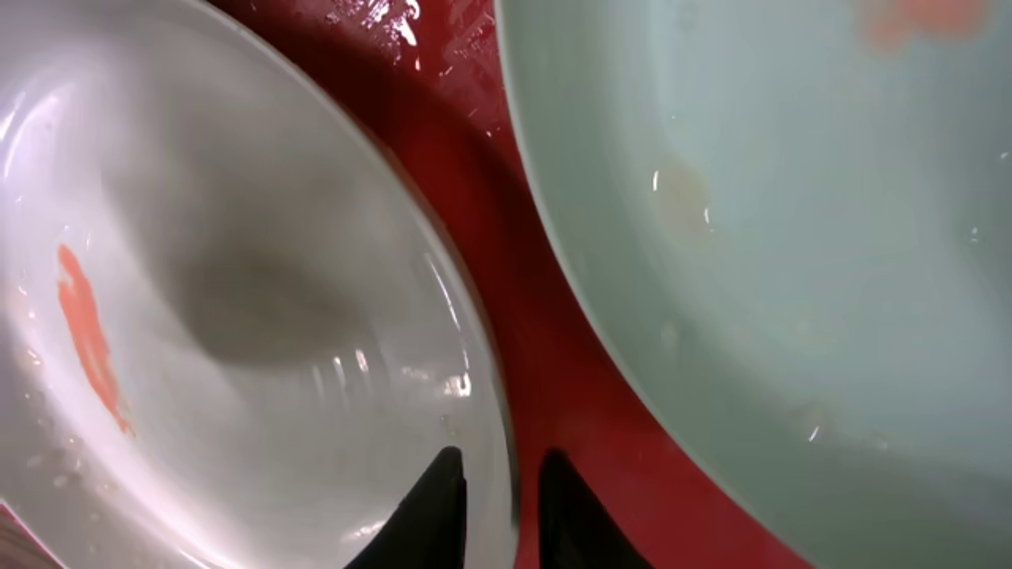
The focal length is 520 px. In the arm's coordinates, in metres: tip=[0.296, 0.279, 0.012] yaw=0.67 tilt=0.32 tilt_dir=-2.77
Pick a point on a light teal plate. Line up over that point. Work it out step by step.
Light teal plate: at (767, 139)
Spot straight below the gripper: (522, 425)
Gap right in the picture ≈ 0.037 m
Gap up in the picture ≈ 0.060 m
Picture right, in the arm's axes = (cos(yaw), sin(yaw)) = (cos(0.67), sin(0.67)) = (0.784, 0.621)
Picture up, in the arm's axes = (-sin(yaw), cos(yaw)) = (-0.621, 0.784)
Move = gap right · picture right + gap up · picture up = 0.037 · (0.784, 0.621) + 0.060 · (-0.621, 0.784) = (-0.008, 0.070) m
Target = tip + move = (0.296, 0.279) + (-0.008, 0.070) = (0.288, 0.349) m
Length of the move = √((-0.008)² + 0.070²) = 0.070 m
Already lined up (within 0.02 m)? 0.070 ≥ 0.02, so no
